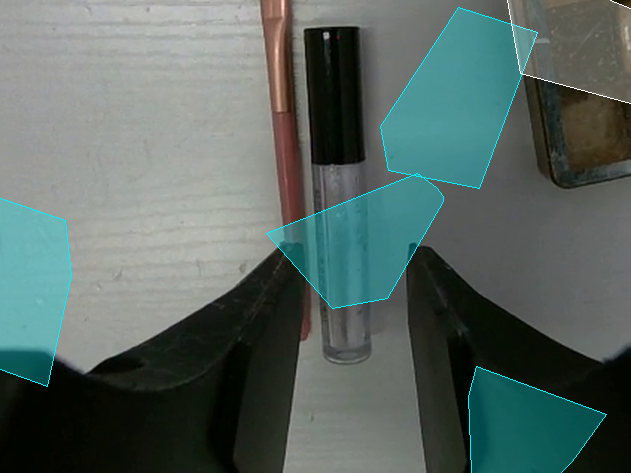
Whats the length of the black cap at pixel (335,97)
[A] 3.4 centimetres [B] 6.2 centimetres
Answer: A
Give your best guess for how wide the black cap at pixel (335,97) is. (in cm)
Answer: 1.3 centimetres
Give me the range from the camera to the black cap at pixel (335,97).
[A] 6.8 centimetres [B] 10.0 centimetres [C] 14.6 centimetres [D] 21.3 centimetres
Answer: C
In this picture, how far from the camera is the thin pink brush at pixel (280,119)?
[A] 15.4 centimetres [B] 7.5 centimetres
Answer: A
